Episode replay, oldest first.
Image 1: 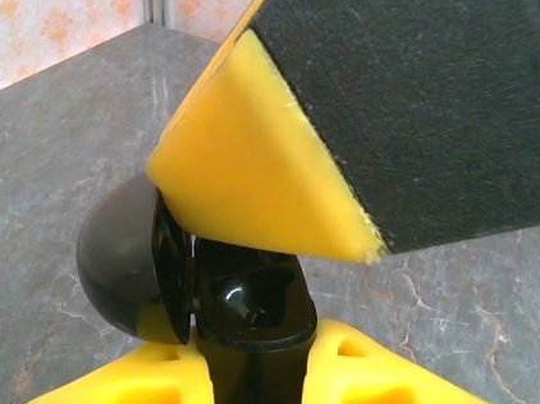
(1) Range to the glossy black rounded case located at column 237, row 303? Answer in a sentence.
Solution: Measured from the camera, the glossy black rounded case located at column 237, row 303 is 8.7 cm away.
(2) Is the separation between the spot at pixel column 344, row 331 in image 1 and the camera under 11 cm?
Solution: Yep.
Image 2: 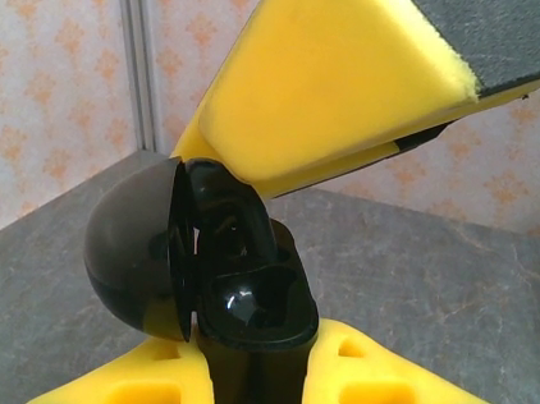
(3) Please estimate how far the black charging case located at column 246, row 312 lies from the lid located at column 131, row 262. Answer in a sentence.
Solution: The segment joining the black charging case located at column 246, row 312 and the lid located at column 131, row 262 has a length of 2.1 cm.
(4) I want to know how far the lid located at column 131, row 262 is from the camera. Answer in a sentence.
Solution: The lid located at column 131, row 262 lies at roughly 7.4 cm from the camera.
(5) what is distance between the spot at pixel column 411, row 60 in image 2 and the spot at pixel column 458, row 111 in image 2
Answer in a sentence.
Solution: The vector from the spot at pixel column 411, row 60 in image 2 to the spot at pixel column 458, row 111 in image 2 has a length of 1.3 cm.
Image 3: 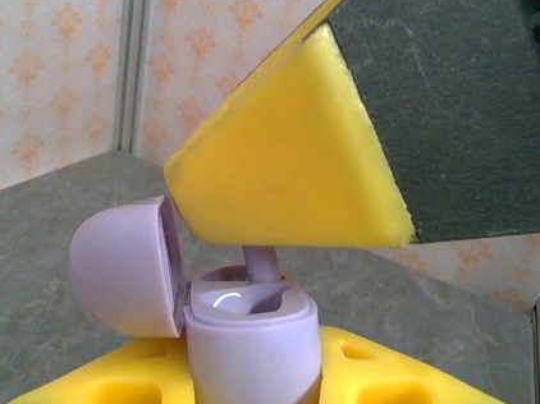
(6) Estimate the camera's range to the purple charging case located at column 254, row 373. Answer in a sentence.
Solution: From where the picture was taken, the purple charging case located at column 254, row 373 is about 6.8 cm away.
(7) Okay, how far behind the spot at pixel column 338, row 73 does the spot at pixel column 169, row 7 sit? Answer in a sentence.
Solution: Depth-wise, the spot at pixel column 169, row 7 exceeds the spot at pixel column 338, row 73 by 74.5 cm.
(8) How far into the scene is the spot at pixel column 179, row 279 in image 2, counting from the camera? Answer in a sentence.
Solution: Seen from the camera, the spot at pixel column 179, row 279 in image 2 lies at a depth of 7.7 cm.
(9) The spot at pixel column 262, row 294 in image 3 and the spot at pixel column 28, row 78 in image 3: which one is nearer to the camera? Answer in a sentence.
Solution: Between the spot at pixel column 28, row 78 in image 3 and the spot at pixel column 262, row 294 in image 3, the nearer to the camera turns out to be the spot at pixel column 262, row 294 in image 3.
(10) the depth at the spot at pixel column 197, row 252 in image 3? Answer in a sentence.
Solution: From where the picture was taken, the spot at pixel column 197, row 252 in image 3 is about 65.4 cm away.
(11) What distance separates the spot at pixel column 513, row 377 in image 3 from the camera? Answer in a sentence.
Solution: The distance between the lens and the spot at pixel column 513, row 377 in image 3 is 56.2 cm.
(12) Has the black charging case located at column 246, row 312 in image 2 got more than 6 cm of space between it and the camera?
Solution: Yep.
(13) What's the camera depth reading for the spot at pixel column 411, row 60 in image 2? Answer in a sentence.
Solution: The distance from the camera to the spot at pixel column 411, row 60 in image 2 is 7.0 cm.
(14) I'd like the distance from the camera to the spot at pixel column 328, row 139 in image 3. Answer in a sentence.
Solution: Relative to the camera, the spot at pixel column 328, row 139 in image 3 sits at a depth of 7.3 cm.
